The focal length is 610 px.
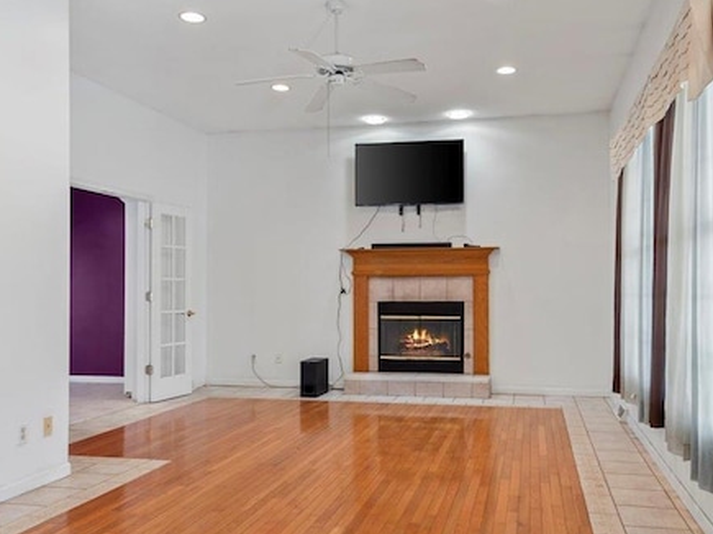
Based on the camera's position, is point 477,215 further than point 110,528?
Yes

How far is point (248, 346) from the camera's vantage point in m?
7.61

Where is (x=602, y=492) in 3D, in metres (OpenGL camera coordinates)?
(1.45, -1.33, -3.45)

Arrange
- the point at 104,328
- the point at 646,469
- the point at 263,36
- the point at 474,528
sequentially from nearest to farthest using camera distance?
1. the point at 474,528
2. the point at 646,469
3. the point at 263,36
4. the point at 104,328

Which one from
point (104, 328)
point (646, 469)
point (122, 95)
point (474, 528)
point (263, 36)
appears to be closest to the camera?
point (474, 528)

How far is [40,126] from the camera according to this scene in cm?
391

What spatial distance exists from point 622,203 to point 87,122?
4871mm

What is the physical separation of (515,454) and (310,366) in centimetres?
303

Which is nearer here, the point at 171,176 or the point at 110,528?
the point at 110,528

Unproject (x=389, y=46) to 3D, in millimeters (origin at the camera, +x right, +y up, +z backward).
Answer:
(271, 1771, -4977)

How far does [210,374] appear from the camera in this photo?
7737 mm

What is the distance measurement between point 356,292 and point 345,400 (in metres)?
1.37

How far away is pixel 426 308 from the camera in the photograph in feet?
23.3

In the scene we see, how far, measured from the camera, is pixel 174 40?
16.2ft

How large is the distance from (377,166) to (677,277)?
460 cm

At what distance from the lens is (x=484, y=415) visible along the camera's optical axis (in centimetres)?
564

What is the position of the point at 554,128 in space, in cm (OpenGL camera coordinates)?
(222, 155, -677)

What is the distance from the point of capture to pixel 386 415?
575cm

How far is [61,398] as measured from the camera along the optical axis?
400cm

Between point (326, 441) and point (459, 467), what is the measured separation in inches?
47.7

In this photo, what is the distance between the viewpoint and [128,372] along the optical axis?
273 inches

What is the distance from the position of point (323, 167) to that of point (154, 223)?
2.07 m
